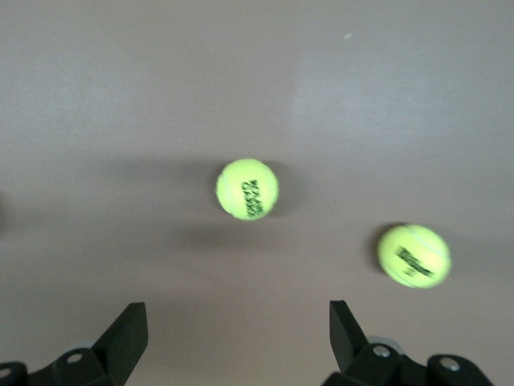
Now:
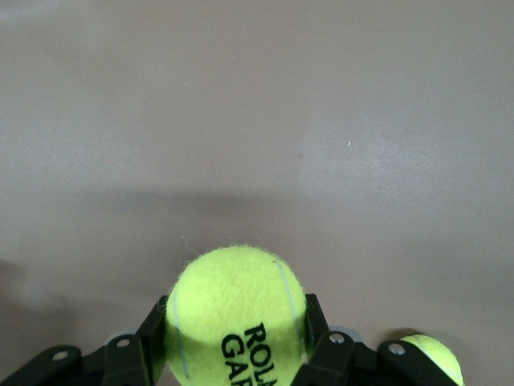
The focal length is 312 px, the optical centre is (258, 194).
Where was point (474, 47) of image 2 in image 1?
out of view
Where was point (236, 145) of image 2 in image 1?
[235, 40]
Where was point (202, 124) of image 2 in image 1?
[198, 18]
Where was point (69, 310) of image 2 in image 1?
[75, 218]
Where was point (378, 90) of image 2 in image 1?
out of view
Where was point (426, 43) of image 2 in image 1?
out of view
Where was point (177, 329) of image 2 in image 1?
moved
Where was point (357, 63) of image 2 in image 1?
out of view
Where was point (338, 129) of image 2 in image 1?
[342, 18]
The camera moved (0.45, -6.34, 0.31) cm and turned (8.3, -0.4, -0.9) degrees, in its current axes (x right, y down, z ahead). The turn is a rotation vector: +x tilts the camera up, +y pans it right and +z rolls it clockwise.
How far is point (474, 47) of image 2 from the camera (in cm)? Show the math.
Match in image 1: out of view, so can't triangulate
Depth by eye ≈ 32.9 cm
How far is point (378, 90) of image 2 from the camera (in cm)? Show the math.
Match in image 1: out of view, so can't triangulate
Depth by eye ≈ 34.3 cm
